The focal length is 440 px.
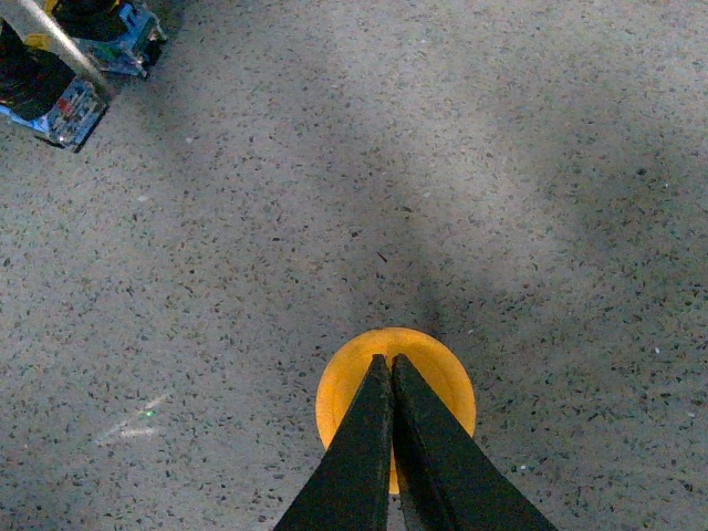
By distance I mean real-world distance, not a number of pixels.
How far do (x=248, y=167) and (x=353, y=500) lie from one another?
186mm

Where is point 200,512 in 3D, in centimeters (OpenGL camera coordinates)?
(-5.9, -9.3, -16.8)

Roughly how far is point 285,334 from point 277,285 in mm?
23

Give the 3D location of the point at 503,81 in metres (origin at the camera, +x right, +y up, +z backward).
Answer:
(0.073, 0.093, -0.214)

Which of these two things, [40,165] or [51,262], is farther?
[40,165]

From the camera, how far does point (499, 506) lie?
6.0cm

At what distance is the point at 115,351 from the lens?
19.5 cm

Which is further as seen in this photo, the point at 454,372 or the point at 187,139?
the point at 187,139

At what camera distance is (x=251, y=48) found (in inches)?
9.74

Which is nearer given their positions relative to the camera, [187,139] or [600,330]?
[600,330]

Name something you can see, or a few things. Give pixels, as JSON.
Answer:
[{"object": "yellow button", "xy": [434, 374]}]

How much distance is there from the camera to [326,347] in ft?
0.596

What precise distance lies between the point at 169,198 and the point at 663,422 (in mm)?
230

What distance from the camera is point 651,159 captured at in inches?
7.46

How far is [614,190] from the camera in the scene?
0.614 feet

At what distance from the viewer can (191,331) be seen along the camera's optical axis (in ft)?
0.633

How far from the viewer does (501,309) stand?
0.177 m

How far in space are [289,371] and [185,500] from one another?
2.49 inches
